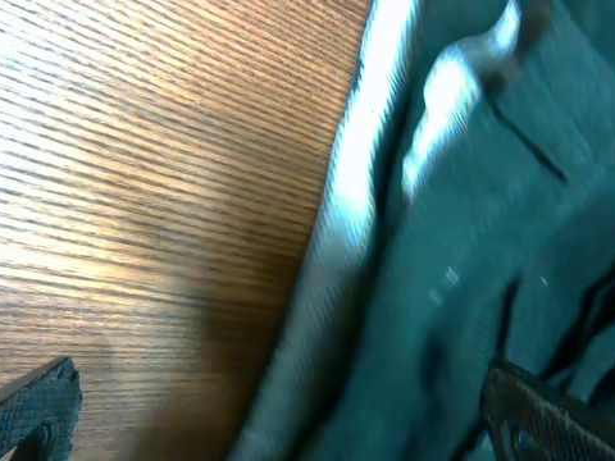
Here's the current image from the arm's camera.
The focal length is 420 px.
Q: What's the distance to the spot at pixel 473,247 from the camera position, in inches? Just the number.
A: 6.8
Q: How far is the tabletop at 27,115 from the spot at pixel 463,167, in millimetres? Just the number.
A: 140
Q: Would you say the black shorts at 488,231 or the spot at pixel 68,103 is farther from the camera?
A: black shorts at 488,231
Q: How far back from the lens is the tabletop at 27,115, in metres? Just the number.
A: 0.093
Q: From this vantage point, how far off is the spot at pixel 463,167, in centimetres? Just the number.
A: 15.9
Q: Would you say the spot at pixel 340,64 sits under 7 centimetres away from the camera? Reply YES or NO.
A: NO
